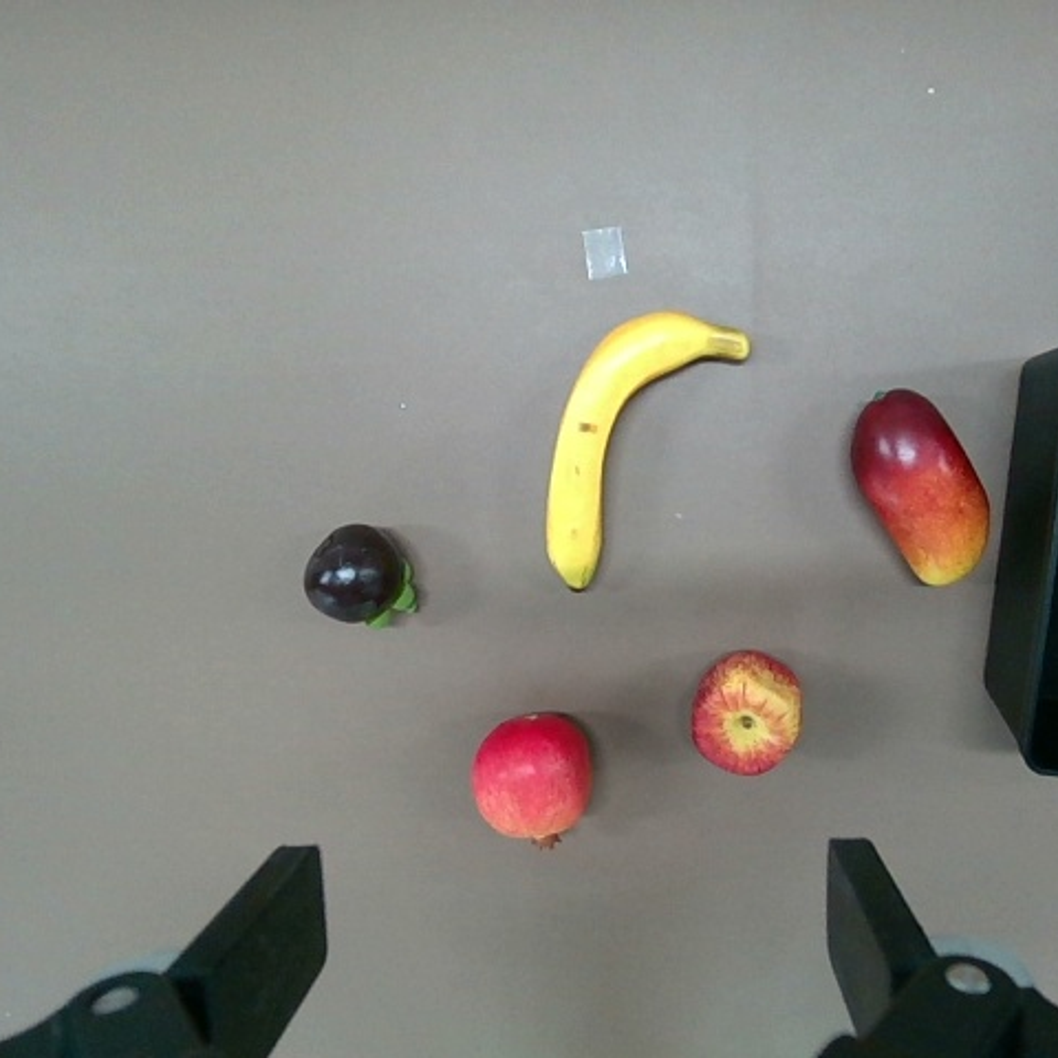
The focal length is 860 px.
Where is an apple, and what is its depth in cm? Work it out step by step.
Position in the image: (750, 710)
Opposite edges: (746, 651), (746, 774)
Apparent size = 774 - 651 = 123 px
True size ≈ 7.4 cm
Depth = focal length · true size / apparent size = 860 · 7.4 / 123 = 51.7 cm
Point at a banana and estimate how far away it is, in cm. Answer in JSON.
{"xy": [596, 430], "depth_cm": 51.4}
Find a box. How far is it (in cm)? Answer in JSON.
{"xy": [1039, 552], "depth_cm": 46.5}
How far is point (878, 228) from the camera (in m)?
0.52
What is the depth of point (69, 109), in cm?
53.7
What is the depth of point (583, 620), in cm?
57.2
